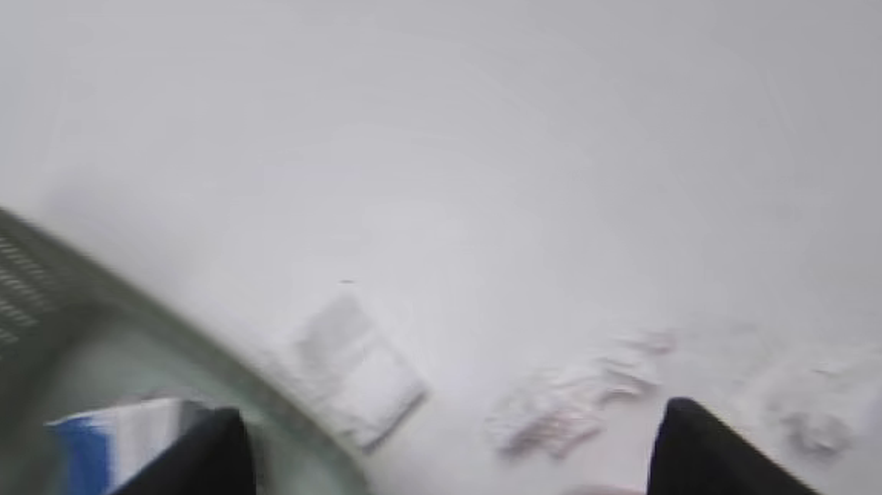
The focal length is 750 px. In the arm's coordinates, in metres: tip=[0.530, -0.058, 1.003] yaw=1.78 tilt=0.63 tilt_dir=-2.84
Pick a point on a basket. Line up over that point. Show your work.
Basket: at (66, 340)
Going straight down, the gripper lands at: (481, 463)
Gap right in the picture ≈ -0.191 m
Gap up in the picture ≈ 0.060 m
Picture right, in the arm's axes = (cos(yaw), sin(yaw)) = (cos(1.78), sin(1.78)) = (-0.208, 0.978)
Picture up, in the arm's axes = (-sin(yaw), cos(yaw)) = (-0.978, -0.208)
Move = gap right × picture right + gap up × picture up = -0.191 × (-0.208, 0.978) + 0.060 × (-0.978, -0.208) = (-0.019, -0.199) m
Goal = tip + move = (0.530, -0.058) + (-0.019, -0.199) = (0.511, -0.257) m
Distance to move = √((-0.019)² + (-0.199)²) = 0.200 m
Lined up before the move (within 0.02 m)? 0.200 ≥ 0.02, so no
